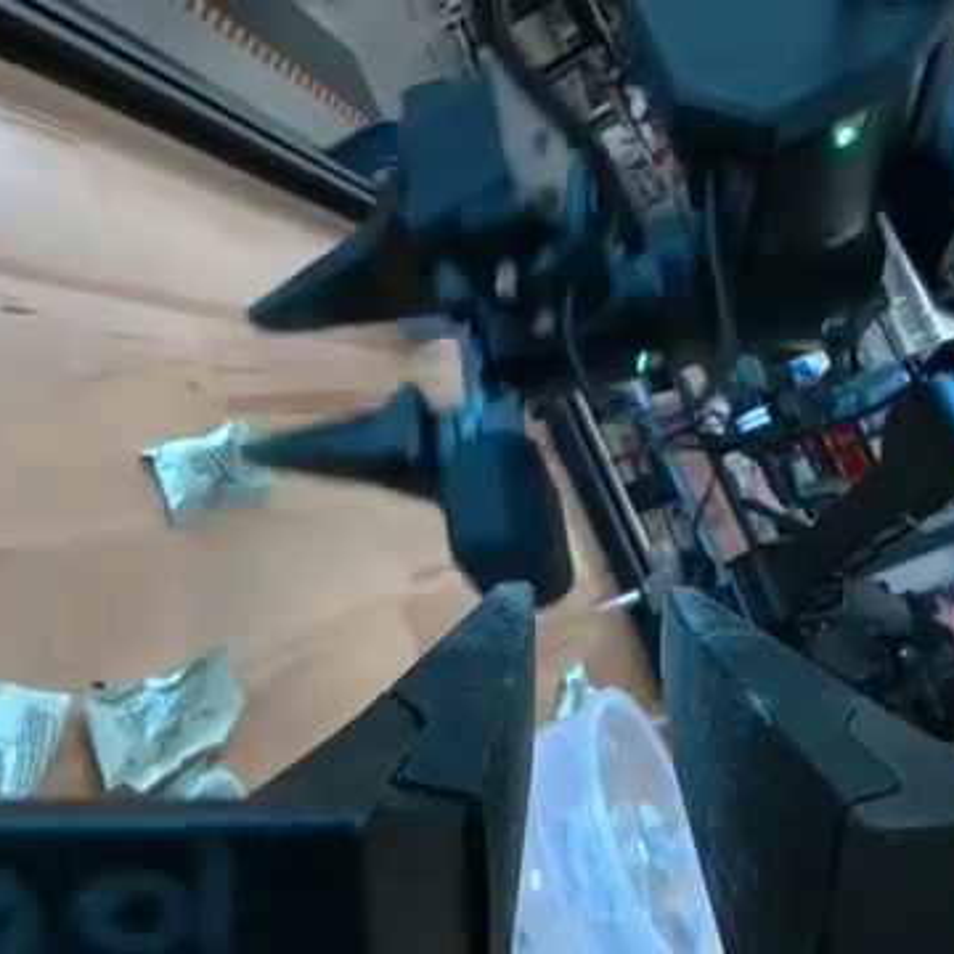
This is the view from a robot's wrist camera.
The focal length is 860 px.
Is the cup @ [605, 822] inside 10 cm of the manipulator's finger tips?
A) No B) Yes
A

